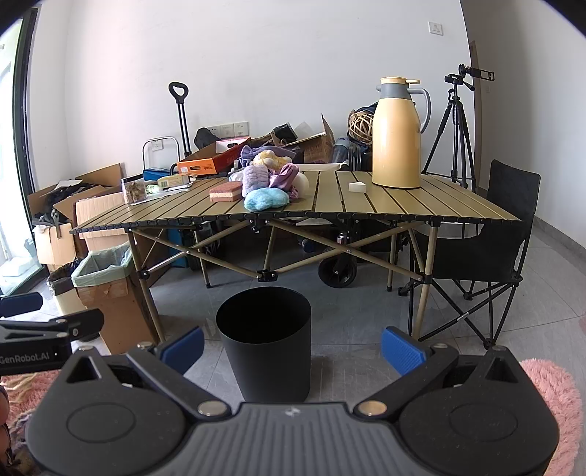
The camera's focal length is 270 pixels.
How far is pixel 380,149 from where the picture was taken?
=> The camera is 66 centimetres from pixel 380,149.
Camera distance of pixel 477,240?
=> That's 88 centimetres.
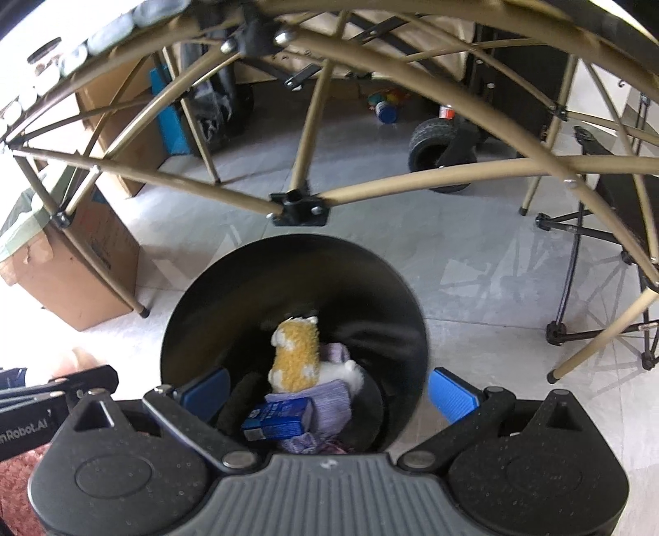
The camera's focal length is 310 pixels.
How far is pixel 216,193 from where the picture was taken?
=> The camera is 24 centimetres from pixel 216,193.
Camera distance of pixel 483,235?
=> That's 62 centimetres.
